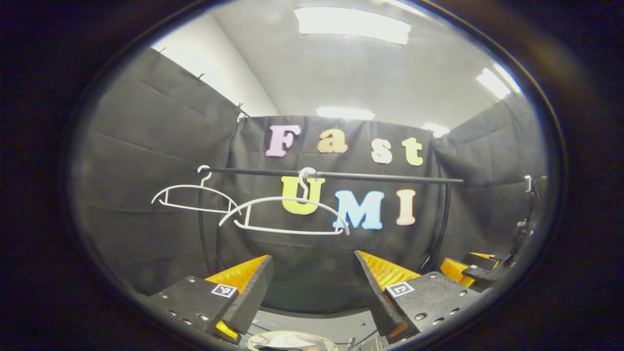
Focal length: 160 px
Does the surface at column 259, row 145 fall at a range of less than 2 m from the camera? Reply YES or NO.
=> YES
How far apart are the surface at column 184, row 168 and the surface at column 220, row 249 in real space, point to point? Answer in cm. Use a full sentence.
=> The 3D distance between the surface at column 184, row 168 and the surface at column 220, row 249 comes to 81.7 cm.
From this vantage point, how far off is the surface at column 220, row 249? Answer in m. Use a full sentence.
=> From where the picture was taken, the surface at column 220, row 249 is about 1.038 m away.
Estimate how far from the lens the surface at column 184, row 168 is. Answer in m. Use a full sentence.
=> The camera sees the surface at column 184, row 168 at a depth of 0.813 m.
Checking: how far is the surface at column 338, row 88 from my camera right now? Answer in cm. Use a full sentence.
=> Relative to the camera, the surface at column 338, row 88 sits at a depth of 247.5 cm.
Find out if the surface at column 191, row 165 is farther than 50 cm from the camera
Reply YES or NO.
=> YES
